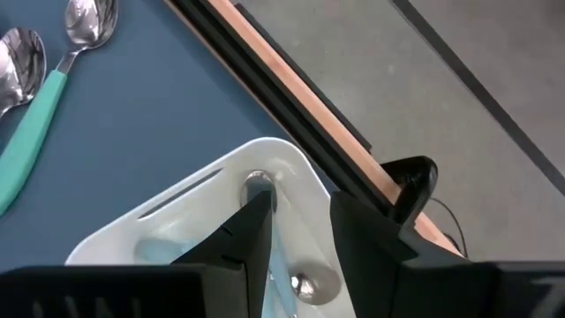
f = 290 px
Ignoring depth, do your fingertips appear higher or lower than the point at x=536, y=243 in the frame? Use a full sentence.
In the frame, the fingertips appear higher than the point at x=536, y=243.
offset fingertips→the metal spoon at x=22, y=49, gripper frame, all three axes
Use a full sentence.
Relative to the gripper's fingertips, the metal spoon at x=22, y=49 is positioned 20.1 cm to the left, 5.7 cm up and 12.7 cm forward.
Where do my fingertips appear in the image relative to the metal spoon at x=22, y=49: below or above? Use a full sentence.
In the image, the fingertips are below the metal spoon at x=22, y=49.
